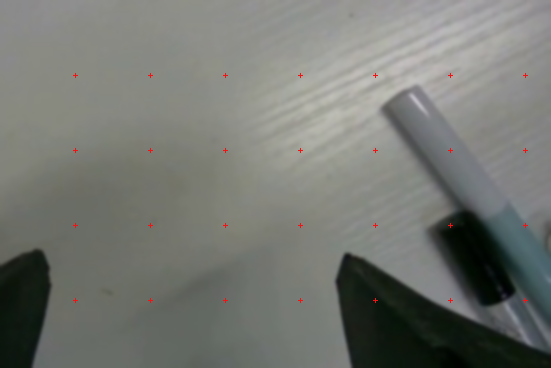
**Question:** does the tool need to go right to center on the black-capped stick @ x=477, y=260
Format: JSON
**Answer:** {"result": true}

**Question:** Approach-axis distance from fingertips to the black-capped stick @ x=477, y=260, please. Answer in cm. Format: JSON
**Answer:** {"result_cm": 3.3}

